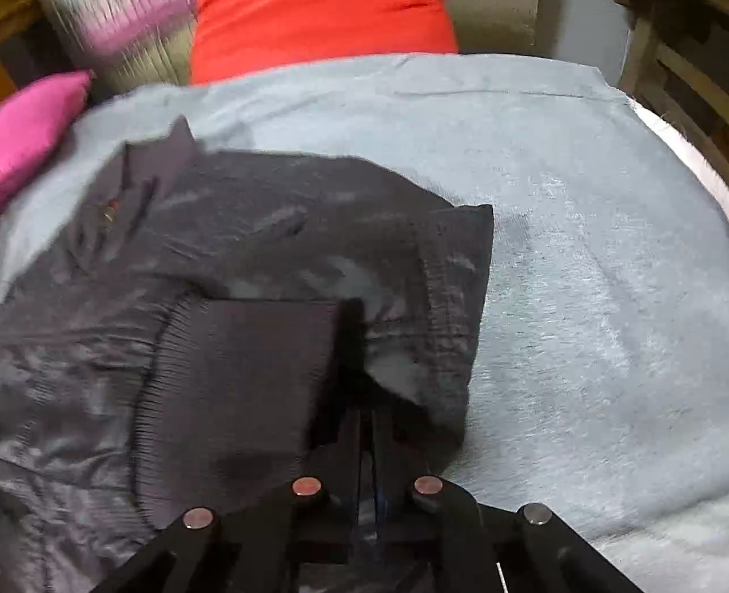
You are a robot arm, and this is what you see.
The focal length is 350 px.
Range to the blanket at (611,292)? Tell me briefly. It's 6.6 inches away.
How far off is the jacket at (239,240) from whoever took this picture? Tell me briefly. It's about 7.7 inches away.
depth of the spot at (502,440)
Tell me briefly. Approximately 5.6 inches.
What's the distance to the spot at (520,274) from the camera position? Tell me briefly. About 7.2 inches.
